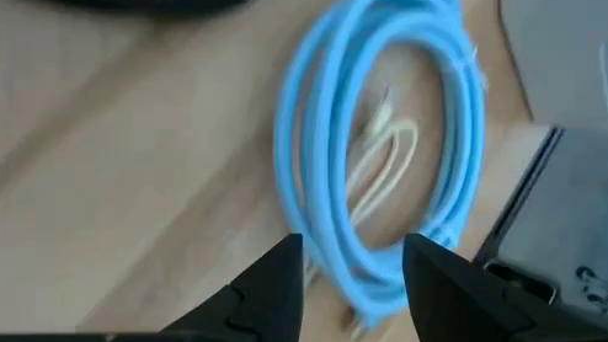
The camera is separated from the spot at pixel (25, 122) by ten centimetres.
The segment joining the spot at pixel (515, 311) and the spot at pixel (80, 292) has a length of twelve centimetres.
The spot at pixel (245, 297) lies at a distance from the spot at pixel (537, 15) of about twenty-three centimetres.
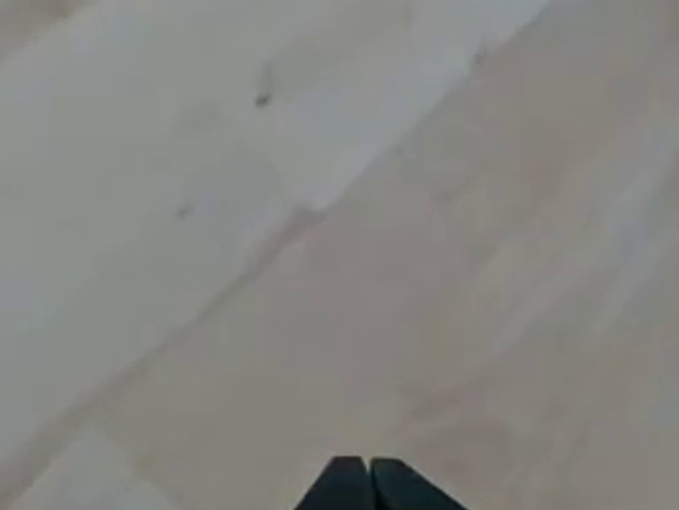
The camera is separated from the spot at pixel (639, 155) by thirty-two centimetres.
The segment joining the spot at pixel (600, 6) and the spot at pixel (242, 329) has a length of twenty centimetres.
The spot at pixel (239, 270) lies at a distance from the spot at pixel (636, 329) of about fourteen centimetres.
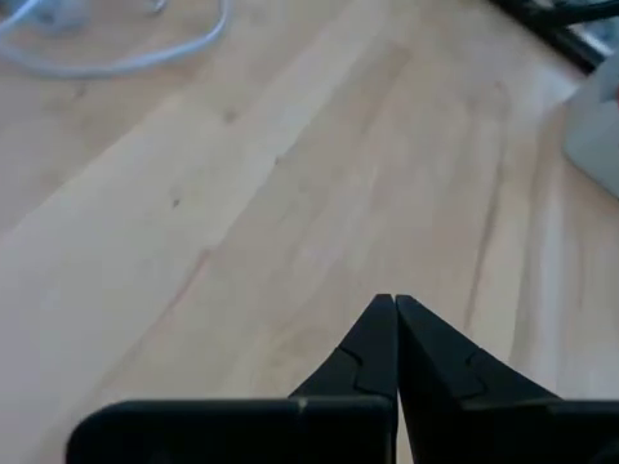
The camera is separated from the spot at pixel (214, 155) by thirty-one centimetres.
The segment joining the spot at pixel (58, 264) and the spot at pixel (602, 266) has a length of forty-nine centimetres.
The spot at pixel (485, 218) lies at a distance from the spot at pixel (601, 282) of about fifteen centimetres.
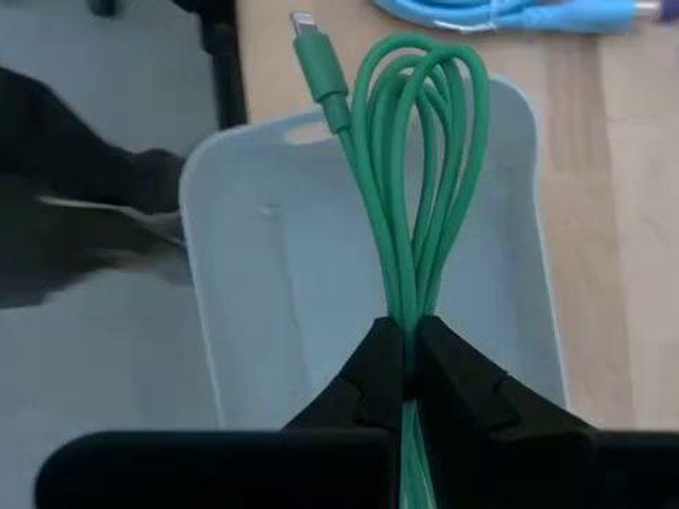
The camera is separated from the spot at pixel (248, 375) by twenty-one centimetres.
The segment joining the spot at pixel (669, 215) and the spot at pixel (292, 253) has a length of nineteen centimetres.
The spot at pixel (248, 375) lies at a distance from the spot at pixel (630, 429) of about nineteen centimetres.
